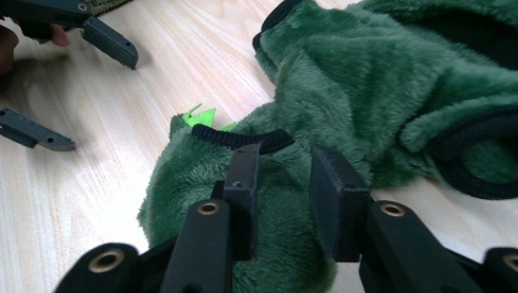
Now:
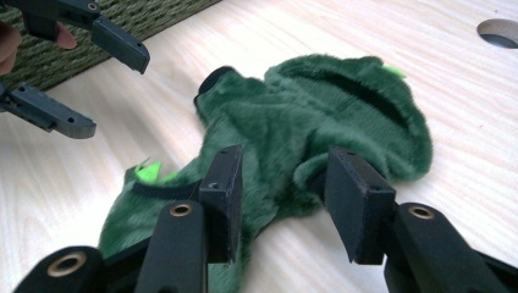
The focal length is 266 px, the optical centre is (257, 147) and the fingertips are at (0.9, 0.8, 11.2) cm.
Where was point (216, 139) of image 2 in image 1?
[297, 80]
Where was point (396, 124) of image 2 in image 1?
out of view
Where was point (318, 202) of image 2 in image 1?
[423, 171]
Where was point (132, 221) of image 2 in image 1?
[197, 173]
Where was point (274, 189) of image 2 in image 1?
[377, 149]
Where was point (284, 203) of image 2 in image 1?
[380, 169]
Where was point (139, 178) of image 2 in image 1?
[191, 126]
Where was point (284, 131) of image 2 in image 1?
[399, 69]
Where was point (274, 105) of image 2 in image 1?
[381, 37]
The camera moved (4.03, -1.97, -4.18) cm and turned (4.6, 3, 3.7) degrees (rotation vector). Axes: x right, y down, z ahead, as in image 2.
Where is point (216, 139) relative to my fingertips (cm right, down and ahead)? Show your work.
Same point in image 1: (297, 80)
Lens distortion: small
Without the rotation = (297, 80) rotated by (-4.6, -3, -3.7) degrees = (279, 101)
Disparity in x = 279 - 216 = 63 px
Pixels from centre = 279 - 257 = 22 px
Depth = (focal length * move right - pixels from centre * move ahead) / disparity = (266 * 4.03 - 22 * (-4.18)) / 63 = (1071.98 - (-91.96)) / 63 = 1163.94 / 63 = 18.5 cm
Right of the camera = (x - centre x) * depth / focal length = (216 - 257) * 18.5 / 266 = -2.9 cm
Down from the camera = (y - centre y) * depth / focal length = (139 - 147) * 18.5 / 266 = -0.6 cm
Offset = (right, down, depth) - fingertips = (-2.9, -0.6, 18.5) - (0.9, 0.8, 11.2) = (-3.8, -1.4, 7.3) cm
Between the fingers? no
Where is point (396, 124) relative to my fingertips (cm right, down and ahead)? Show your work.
Same point in image 1: out of view, so can't triangulate
Estimated depth ~ 20.6 cm
Right of the camera = (x - centre x) * depth / focal length = (396 - 257) * 20.6 / 266 = 10.8 cm
Down from the camera = (y - centre y) * depth / focal length = (124 - 147) * 20.6 / 266 = -1.8 cm
Offset = (right, down, depth) - fingertips = (10.8, -1.8, 20.6) - (0.9, 0.8, 11.2) = (9.9, -2.6, 9.4) cm
Between the fingers? no
